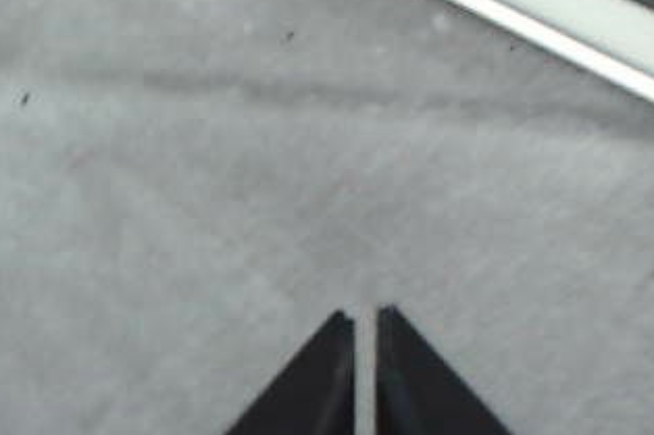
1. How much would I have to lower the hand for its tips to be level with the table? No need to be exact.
I'd estimate 21 centimeters.
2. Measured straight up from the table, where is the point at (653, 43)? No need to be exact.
Its height is 5 centimeters.
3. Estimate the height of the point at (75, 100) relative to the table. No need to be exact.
It's 0 centimeters up.
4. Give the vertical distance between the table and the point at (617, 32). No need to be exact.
Its height is 5 centimeters.
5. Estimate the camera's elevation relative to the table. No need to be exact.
The camera is at 33 centimeters.
